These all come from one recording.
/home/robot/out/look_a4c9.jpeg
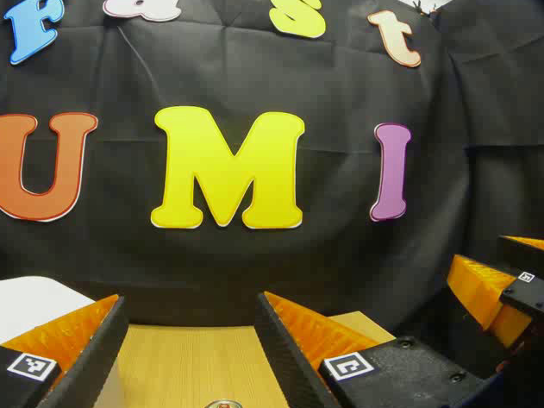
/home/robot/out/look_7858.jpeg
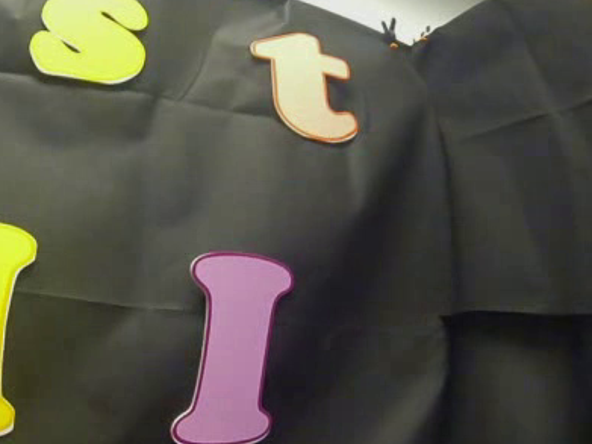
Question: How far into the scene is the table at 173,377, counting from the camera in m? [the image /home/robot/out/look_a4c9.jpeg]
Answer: 0.421

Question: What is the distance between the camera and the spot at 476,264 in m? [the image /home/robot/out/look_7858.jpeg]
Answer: 0.874

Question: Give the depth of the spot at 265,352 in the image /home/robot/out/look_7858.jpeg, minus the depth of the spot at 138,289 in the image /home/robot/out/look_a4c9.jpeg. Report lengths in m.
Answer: 0.122

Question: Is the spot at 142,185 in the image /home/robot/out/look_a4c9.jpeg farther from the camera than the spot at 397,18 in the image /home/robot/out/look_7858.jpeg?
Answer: No.

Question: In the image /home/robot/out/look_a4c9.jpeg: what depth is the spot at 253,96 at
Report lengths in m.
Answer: 0.590

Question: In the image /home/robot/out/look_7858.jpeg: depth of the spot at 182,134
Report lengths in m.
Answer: 0.752

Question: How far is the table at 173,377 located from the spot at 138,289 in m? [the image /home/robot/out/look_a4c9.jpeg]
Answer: 0.241

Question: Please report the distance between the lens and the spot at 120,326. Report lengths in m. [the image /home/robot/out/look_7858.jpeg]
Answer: 0.563

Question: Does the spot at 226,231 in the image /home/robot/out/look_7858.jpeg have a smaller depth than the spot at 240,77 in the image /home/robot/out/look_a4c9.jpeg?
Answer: No.

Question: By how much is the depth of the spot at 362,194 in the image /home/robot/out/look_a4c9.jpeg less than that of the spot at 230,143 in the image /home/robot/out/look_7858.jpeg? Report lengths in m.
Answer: 0.118

